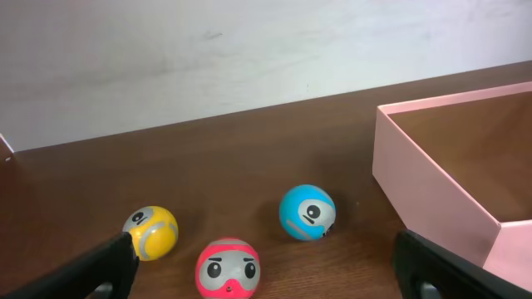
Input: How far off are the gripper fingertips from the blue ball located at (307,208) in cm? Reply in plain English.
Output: Approximately 17.5 centimeters.
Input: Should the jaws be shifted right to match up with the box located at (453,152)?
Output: Yes.
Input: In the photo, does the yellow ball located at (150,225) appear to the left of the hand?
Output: Yes.
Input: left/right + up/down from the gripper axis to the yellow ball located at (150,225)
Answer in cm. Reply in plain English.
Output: The gripper should go 11.9 centimeters to the left and 11.9 centimeters down.
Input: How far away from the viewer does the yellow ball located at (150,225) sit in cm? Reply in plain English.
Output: 27.6 centimeters or so.
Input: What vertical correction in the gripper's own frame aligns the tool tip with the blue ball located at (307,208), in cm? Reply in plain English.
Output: For the arm to point straight at the blue ball located at (307,208), its up/down shift in the gripper's frame is 9.5 centimeters down.
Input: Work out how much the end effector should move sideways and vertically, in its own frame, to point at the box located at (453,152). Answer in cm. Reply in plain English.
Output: To center the box located at (453,152) on the tool axis, the gripper moves 24.8 centimeters to the right and 8.7 centimeters down.
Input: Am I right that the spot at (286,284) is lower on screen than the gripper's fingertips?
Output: Yes.
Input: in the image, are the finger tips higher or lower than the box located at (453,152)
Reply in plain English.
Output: In the image, the finger tips appear lower than the box located at (453,152).
